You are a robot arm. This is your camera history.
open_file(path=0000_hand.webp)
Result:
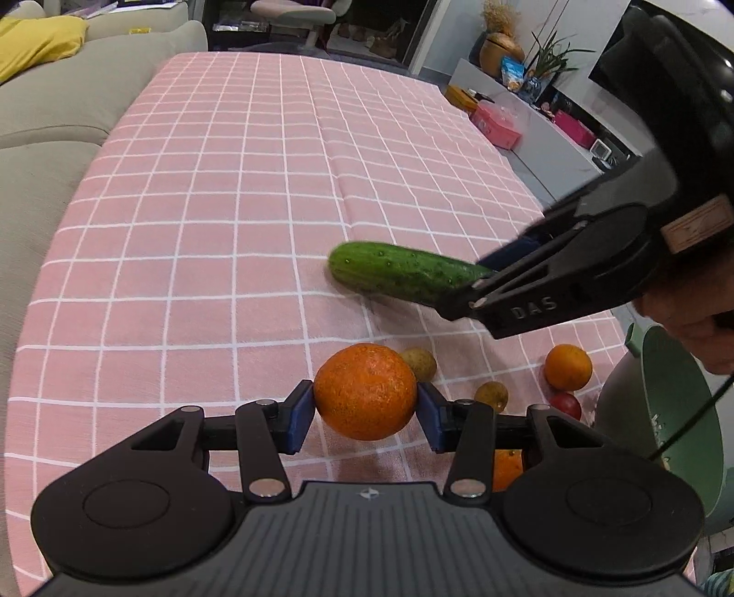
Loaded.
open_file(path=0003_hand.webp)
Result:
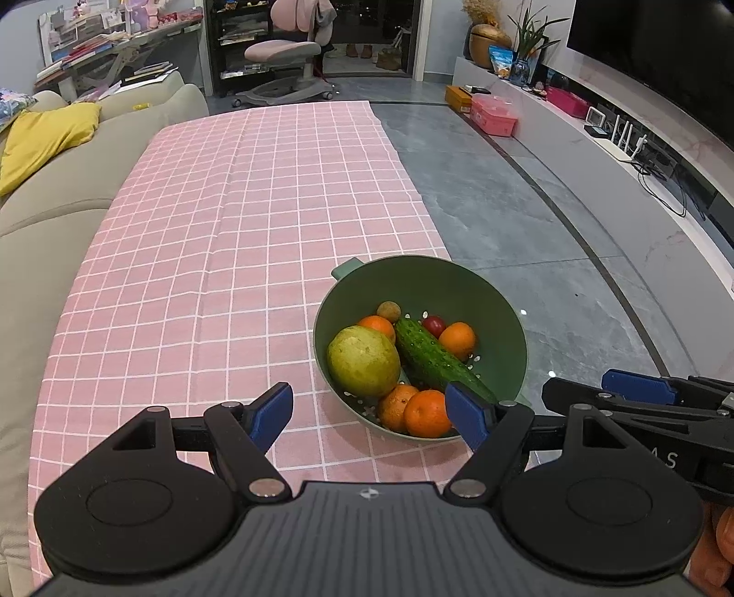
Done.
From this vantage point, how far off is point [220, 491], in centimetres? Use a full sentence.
The picture puts point [220, 491] at a depth of 5.6 cm.
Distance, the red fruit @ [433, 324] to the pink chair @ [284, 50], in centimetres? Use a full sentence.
The Euclidean distance from the red fruit @ [433, 324] to the pink chair @ [284, 50] measures 199.0 cm.
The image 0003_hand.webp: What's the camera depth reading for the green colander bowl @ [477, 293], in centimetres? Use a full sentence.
The green colander bowl @ [477, 293] is at a depth of 35.1 cm.
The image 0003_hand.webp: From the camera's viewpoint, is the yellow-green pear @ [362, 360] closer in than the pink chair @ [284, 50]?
Yes.
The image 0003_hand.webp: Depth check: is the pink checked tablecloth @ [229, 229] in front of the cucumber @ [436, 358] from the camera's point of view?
No.
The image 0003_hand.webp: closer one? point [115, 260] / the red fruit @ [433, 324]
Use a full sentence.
Weighing point [115, 260] against the red fruit @ [433, 324] for camera distance, the nearer is the red fruit @ [433, 324].
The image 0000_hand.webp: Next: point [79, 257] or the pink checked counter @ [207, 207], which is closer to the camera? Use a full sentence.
Comparing point [79, 257] with the pink checked counter @ [207, 207], the nearer to the camera is point [79, 257].
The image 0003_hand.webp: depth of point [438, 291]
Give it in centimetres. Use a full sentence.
Measured from the camera, point [438, 291] is 37.7 cm away.
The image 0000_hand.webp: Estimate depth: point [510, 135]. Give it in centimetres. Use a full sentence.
The estimated depth of point [510, 135] from the camera is 167.6 cm.
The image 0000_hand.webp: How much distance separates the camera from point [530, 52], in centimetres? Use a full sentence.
From the lens, point [530, 52] is about 165.3 cm away.
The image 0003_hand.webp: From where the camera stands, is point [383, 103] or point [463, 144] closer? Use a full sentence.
Of point [463, 144] and point [383, 103], the one nearer the lens is point [463, 144].
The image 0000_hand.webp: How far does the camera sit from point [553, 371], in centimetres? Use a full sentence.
The z-distance from the camera to point [553, 371] is 25.2 cm.
